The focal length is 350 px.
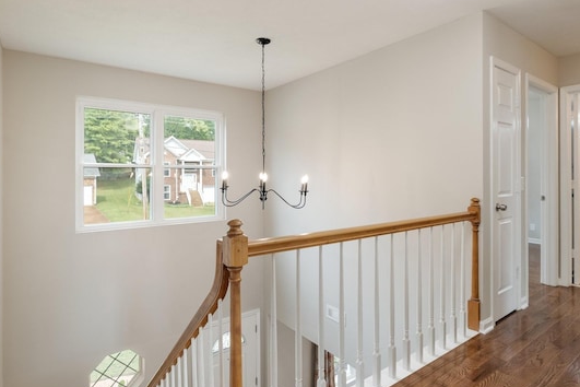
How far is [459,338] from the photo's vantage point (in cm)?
256

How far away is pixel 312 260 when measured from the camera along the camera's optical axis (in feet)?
14.2

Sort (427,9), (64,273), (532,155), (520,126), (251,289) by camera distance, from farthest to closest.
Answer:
(532,155) > (251,289) > (64,273) > (520,126) > (427,9)

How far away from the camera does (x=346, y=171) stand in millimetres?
3790

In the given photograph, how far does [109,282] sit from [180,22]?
2827 mm

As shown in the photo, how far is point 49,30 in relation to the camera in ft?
9.37

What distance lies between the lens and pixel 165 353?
426 centimetres

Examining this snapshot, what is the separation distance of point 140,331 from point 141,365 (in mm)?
449

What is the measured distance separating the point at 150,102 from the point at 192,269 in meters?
2.11

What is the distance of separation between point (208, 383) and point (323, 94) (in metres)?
3.19

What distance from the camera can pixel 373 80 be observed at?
3.43 m

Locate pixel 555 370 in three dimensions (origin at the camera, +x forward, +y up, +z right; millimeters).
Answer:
(2174, -1053, 1588)

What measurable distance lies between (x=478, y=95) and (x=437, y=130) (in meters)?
0.41

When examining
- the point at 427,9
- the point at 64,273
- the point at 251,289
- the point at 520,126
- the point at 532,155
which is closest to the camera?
the point at 427,9

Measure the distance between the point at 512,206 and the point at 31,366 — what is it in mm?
4709

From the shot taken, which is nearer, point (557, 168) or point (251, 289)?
point (557, 168)

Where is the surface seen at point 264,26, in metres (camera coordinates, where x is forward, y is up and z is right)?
(2.84, 1.37, -0.21)

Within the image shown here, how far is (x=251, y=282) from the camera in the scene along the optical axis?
5003 millimetres

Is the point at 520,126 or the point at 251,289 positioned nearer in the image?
the point at 520,126

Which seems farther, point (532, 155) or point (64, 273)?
point (532, 155)

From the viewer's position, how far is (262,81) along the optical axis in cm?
436

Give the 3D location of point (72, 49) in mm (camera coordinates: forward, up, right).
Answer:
(3293, 1378, -2085)

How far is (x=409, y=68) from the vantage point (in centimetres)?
310
